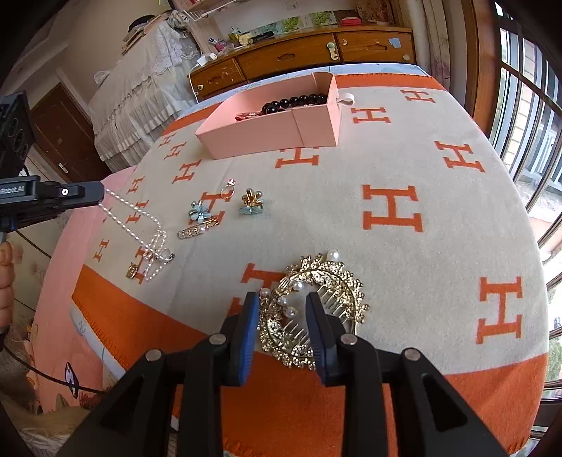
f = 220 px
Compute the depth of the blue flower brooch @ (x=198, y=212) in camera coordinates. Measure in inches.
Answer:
I'd estimate 8.1 in.
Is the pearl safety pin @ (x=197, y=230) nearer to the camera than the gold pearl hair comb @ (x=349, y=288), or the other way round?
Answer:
The gold pearl hair comb, I think.
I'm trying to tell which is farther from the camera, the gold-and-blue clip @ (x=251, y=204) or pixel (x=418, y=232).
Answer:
My answer is the gold-and-blue clip @ (x=251, y=204).
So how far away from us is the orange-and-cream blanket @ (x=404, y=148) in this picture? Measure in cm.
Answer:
Depth: 17.4 cm.
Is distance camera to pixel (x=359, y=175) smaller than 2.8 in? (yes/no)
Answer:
no
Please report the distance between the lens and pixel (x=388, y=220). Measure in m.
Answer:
The depth is 0.144 m.
